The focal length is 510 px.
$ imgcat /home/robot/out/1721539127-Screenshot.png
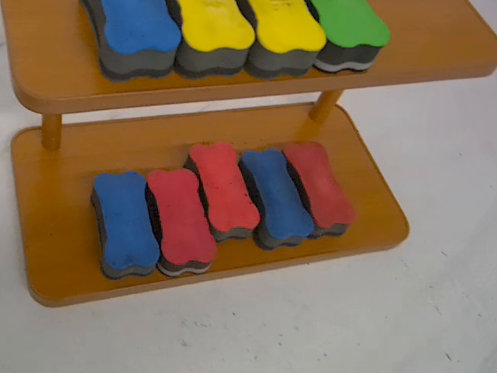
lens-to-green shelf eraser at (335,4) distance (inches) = 11.7
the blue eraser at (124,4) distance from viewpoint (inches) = 9.5
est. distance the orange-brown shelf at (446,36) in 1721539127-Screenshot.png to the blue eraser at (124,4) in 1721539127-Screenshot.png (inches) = 7.9
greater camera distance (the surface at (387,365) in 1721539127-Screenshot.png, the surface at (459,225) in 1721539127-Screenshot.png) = surface at (459,225) in 1721539127-Screenshot.png
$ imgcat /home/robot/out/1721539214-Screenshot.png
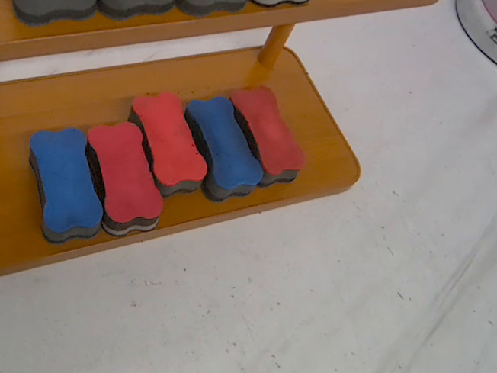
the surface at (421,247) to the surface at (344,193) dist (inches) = 2.5
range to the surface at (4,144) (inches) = 12.5
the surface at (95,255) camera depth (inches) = 12.5
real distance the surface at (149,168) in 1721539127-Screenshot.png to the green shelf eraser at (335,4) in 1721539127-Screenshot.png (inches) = 6.6
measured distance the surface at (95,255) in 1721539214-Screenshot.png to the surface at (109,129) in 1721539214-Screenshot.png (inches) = 3.1
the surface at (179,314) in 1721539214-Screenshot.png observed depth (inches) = 12.6
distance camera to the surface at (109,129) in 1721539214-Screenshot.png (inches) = 13.1
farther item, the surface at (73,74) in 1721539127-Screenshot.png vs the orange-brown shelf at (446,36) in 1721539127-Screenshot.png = orange-brown shelf at (446,36) in 1721539127-Screenshot.png
